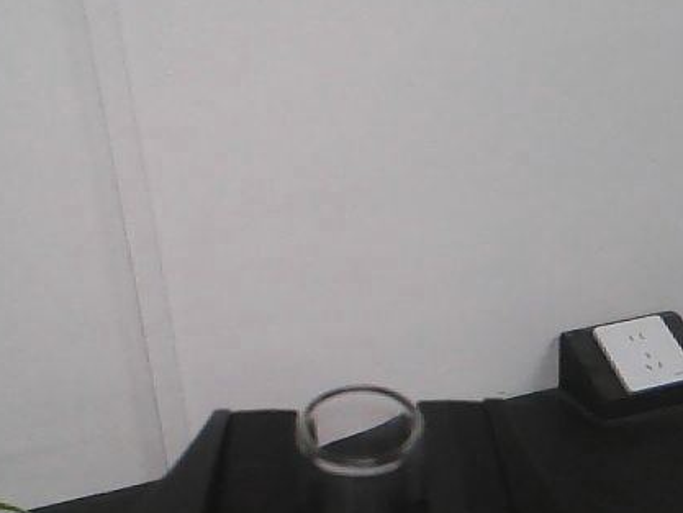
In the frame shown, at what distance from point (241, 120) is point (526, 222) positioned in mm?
325

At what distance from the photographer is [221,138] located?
2.463 feet

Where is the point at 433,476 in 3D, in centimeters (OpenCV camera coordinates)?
(1.1, 2.7, 9.9)

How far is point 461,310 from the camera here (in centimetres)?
87.3

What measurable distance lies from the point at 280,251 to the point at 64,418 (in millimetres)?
261

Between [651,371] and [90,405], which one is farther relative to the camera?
[651,371]

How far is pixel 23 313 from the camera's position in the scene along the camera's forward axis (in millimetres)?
743

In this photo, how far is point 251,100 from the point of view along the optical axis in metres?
0.749

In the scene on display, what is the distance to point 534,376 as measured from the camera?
924mm

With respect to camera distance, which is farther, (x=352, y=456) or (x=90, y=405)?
(x=90, y=405)

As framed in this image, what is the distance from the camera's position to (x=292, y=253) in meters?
0.801

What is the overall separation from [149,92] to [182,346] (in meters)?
0.245

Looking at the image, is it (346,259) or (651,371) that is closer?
(346,259)

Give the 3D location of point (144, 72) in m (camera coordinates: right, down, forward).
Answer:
(-0.173, -0.161, 0.716)

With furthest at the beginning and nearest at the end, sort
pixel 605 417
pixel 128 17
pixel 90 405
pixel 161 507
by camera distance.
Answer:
pixel 605 417, pixel 90 405, pixel 128 17, pixel 161 507

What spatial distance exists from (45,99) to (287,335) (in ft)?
1.043

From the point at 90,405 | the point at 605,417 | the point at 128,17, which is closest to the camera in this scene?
the point at 128,17

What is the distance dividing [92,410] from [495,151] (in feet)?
1.566

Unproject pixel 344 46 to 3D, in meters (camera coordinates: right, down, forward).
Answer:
(0.003, -0.197, 0.759)

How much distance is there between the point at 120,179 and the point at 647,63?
0.552 meters

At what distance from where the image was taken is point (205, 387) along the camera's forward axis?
0.814 meters

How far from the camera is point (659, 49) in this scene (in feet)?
2.799

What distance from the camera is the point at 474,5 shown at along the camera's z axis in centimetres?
78.4
